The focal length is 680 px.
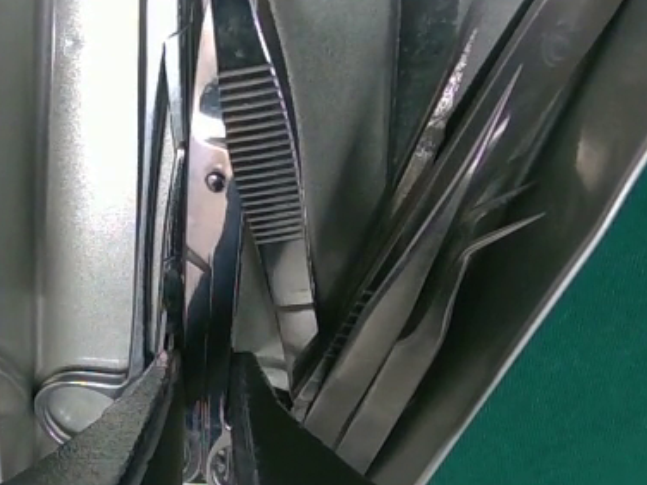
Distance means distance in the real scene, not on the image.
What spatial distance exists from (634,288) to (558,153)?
39 mm

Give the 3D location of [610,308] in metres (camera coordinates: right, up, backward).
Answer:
(0.058, -0.014, -0.145)

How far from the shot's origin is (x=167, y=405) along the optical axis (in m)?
0.105

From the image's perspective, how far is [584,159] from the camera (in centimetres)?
12.0

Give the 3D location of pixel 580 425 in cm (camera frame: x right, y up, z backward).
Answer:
(6.1, -4.4, -16.6)

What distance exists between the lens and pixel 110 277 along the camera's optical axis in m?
0.141

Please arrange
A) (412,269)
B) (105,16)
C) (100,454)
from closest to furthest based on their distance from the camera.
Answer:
1. (100,454)
2. (105,16)
3. (412,269)

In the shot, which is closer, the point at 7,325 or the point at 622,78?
the point at 622,78

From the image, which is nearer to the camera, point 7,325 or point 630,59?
point 630,59

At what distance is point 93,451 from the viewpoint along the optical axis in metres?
0.084

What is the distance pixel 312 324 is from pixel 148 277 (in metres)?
0.035

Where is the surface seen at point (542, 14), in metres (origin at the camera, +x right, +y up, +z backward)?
(0.032, 0.034, -0.107)

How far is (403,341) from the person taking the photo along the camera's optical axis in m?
0.141

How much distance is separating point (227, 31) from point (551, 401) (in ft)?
0.368

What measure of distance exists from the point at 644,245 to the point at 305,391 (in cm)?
7.3

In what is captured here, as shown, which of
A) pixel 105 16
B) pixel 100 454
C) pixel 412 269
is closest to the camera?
pixel 100 454

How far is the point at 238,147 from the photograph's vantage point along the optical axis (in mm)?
113

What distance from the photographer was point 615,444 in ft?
0.559

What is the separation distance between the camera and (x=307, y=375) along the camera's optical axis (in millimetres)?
147

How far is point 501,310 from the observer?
13.7cm

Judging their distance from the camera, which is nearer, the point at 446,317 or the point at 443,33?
the point at 443,33

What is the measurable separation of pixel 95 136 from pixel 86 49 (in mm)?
16

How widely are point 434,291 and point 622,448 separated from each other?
2.93 inches
